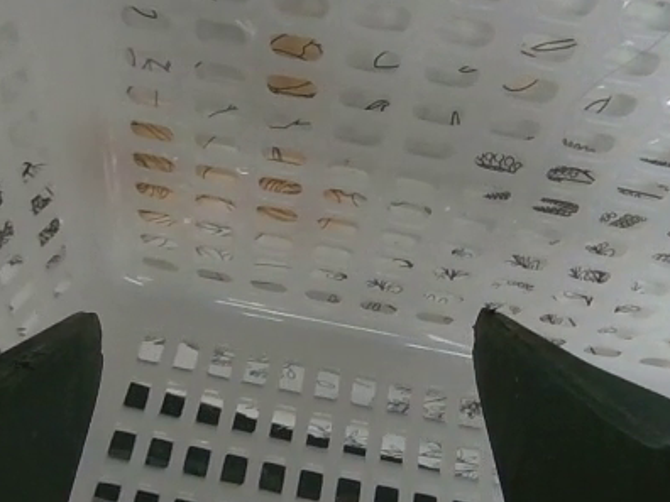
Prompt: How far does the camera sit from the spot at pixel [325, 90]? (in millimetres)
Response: 145 mm

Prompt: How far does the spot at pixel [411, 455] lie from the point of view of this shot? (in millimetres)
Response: 183 mm

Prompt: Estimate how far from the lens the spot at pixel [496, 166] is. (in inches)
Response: 6.1 in

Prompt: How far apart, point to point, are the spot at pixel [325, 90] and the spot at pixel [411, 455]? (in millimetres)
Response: 101 mm

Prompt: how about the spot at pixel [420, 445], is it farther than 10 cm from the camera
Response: yes

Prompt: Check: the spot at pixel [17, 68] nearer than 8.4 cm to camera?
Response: no

